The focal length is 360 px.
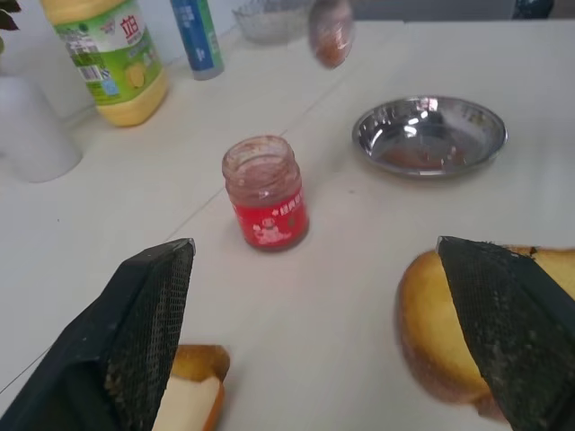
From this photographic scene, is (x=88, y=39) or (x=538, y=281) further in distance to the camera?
(x=88, y=39)

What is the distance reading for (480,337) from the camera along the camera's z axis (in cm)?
8.0

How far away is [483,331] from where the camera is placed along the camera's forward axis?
0.079 metres

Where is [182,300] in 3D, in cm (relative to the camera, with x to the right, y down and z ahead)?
(-2.7, 2.2, 9.3)

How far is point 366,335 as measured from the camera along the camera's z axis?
23.2cm

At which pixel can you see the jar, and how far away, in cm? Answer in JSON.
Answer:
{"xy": [265, 192], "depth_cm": 25.5}

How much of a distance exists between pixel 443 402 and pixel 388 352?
0.040 meters

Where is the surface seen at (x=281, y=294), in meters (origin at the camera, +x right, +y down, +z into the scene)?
(-0.003, 0.058, 0.268)

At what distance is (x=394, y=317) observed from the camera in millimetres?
236

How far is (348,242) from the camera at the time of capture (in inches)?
11.51

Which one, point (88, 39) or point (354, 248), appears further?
point (88, 39)

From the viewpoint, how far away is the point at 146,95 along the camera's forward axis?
0.517 metres

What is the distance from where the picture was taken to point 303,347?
0.767 feet

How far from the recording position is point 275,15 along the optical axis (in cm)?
66.7

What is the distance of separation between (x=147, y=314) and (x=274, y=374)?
17.5cm

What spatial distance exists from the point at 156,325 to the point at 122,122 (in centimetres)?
52.8

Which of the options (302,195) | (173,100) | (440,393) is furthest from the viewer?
(173,100)
